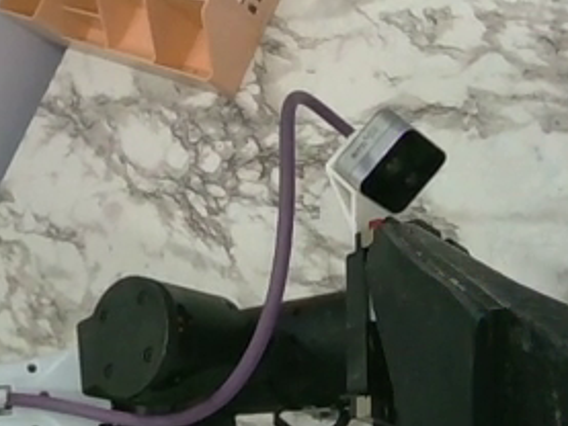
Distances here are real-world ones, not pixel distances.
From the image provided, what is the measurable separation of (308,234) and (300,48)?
0.602ft

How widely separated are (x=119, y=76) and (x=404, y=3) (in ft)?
1.10

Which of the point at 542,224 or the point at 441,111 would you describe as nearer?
the point at 542,224

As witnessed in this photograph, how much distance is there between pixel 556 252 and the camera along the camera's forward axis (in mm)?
592

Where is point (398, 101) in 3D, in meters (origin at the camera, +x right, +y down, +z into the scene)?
(0.094, -0.094, 0.691)

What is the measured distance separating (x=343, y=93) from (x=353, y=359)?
38.7cm

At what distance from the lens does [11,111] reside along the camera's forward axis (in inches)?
38.05

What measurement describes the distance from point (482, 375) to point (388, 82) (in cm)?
61.1

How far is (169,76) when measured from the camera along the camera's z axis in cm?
84.0

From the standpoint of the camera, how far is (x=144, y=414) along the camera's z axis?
1.375 feet

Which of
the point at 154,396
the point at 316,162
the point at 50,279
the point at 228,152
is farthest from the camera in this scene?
the point at 50,279

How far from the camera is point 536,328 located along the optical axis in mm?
99

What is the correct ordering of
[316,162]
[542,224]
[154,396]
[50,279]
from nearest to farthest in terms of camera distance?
[154,396], [542,224], [316,162], [50,279]

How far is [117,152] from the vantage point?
0.85 metres

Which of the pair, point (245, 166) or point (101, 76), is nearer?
point (245, 166)

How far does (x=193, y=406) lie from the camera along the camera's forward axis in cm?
40.6

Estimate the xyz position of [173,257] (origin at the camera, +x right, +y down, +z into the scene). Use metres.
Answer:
(-0.106, 0.041, 0.767)

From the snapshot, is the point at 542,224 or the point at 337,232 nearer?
the point at 542,224

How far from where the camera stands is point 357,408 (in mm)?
360

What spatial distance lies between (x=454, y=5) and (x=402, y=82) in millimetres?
78

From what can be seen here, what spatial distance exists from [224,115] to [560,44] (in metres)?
0.31

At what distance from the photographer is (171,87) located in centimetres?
83.5

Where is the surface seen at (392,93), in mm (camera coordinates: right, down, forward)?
(90, -102, 695)
